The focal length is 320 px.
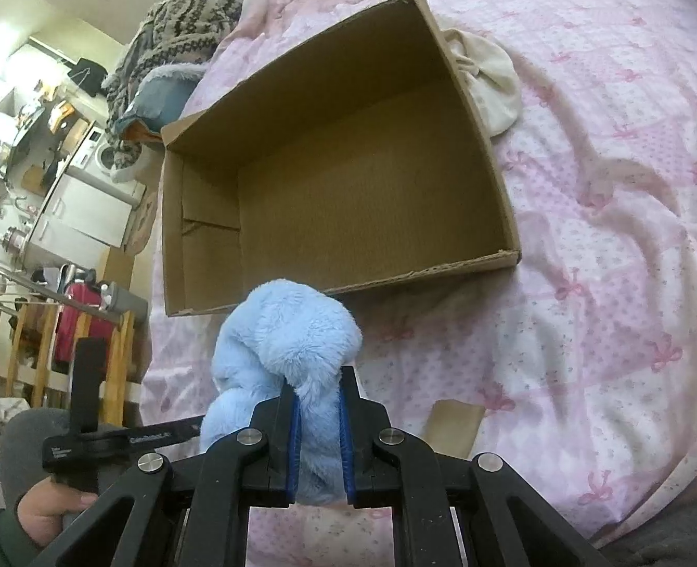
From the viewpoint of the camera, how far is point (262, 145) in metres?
0.321

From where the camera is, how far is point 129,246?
215.8cm

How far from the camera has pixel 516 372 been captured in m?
0.174

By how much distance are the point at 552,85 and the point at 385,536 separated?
39.9cm

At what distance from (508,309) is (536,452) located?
0.306 feet

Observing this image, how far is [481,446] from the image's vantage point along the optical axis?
166 millimetres

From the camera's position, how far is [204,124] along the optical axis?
25.9cm

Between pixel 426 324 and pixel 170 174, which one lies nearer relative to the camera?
pixel 426 324

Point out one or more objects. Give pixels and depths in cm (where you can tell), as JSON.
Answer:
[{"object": "wooden railing", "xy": [45, 347]}, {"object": "grey patterned knit blanket", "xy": [182, 28]}, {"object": "pink bedspread", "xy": [609, 226]}, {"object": "bluish cushion", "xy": [167, 96], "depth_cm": 53.8}, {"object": "red suitcase", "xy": [67, 333], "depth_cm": 129.6}]

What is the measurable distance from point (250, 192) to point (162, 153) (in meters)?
0.423

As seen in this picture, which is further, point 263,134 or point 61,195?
point 61,195

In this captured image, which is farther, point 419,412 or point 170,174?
point 170,174

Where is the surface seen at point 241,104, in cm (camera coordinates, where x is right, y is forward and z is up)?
(-9.2, 24.3, 16.1)

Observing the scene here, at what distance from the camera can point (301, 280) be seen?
0.301 metres

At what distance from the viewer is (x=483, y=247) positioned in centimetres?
21.7

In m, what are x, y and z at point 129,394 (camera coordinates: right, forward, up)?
(-1.077, 1.250, -0.551)

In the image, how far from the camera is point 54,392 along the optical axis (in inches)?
45.25

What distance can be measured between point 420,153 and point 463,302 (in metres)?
0.128
